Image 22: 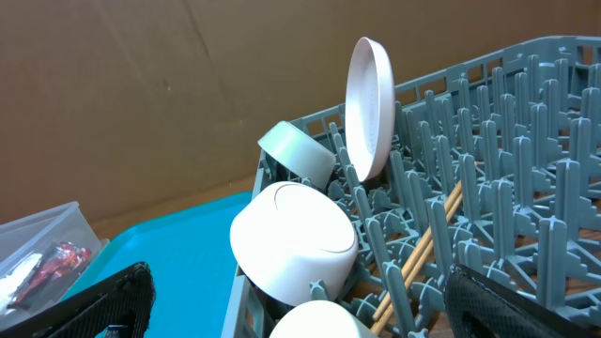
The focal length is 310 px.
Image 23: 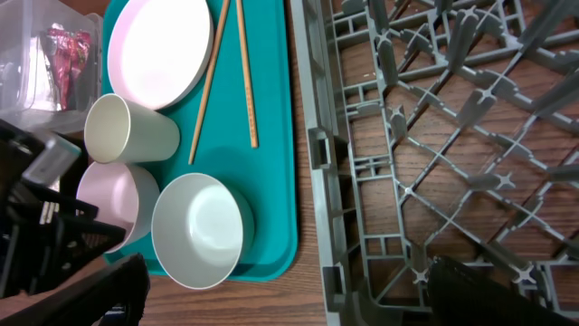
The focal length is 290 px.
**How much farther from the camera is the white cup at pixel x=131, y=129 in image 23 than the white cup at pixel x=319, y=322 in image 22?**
14.2 centimetres

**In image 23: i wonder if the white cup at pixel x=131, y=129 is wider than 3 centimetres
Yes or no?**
yes

